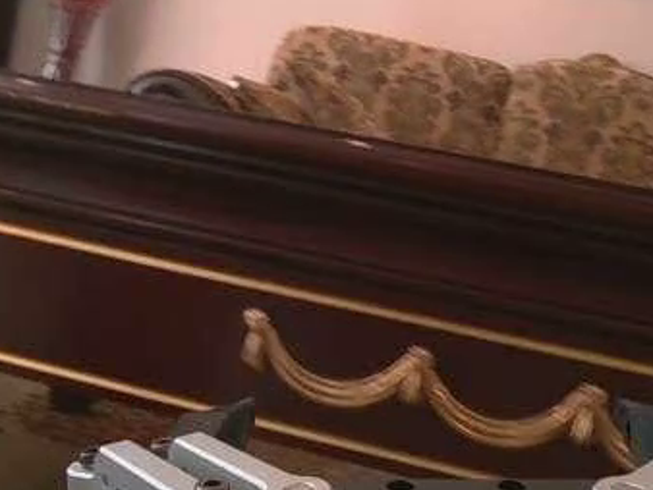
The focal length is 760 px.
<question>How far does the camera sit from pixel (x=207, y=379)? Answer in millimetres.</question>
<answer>513 millimetres</answer>
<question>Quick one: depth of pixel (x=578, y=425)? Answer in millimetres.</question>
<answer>448 millimetres</answer>
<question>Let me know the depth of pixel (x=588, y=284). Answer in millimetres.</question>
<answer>437 millimetres</answer>
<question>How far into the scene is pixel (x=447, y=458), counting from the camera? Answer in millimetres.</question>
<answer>474 millimetres</answer>
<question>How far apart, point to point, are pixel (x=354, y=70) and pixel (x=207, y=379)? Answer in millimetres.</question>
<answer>1906 millimetres</answer>
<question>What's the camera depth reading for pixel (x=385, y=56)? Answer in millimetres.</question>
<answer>2302 millimetres</answer>
